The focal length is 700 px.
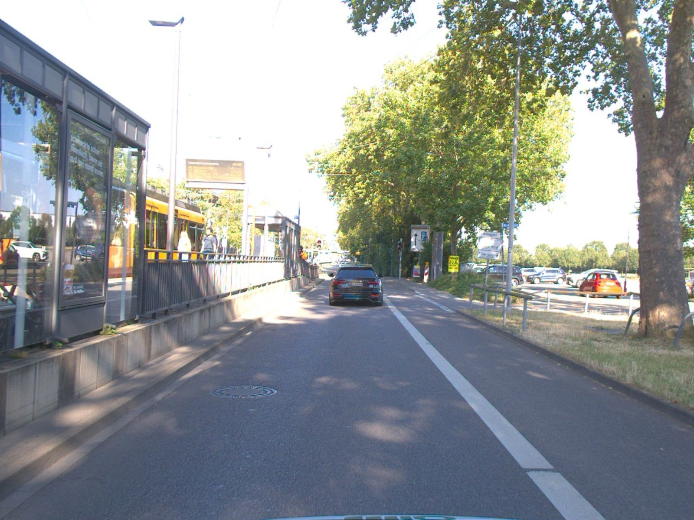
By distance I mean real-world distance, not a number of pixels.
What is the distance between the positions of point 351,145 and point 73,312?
4589 centimetres

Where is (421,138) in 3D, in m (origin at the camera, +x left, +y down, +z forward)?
(-4.06, -6.34, 38.00)

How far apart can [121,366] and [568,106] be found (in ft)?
169

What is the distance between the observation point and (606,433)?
6.28 meters

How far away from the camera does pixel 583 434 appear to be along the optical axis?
621 centimetres

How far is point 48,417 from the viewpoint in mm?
6178

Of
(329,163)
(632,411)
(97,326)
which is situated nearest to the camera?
(632,411)

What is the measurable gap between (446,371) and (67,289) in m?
5.16

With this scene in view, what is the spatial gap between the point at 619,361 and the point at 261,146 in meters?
16.8

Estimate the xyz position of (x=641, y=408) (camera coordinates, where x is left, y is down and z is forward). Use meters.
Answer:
(-3.11, 1.50, 7.35)

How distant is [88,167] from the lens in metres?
7.33

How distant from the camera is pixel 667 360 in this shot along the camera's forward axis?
10136mm

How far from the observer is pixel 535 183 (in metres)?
39.1

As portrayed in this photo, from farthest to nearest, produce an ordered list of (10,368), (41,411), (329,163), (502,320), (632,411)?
(329,163), (502,320), (632,411), (41,411), (10,368)

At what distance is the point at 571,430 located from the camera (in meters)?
6.32

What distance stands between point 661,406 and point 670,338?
634cm

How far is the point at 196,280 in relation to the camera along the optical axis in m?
12.7

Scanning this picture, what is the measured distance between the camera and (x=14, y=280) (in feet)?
21.9

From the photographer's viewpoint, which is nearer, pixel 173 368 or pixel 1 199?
pixel 1 199

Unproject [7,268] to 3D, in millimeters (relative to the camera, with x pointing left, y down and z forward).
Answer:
(3179, 72, 6636)

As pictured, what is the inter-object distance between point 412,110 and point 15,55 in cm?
3505

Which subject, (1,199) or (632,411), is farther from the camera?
(1,199)
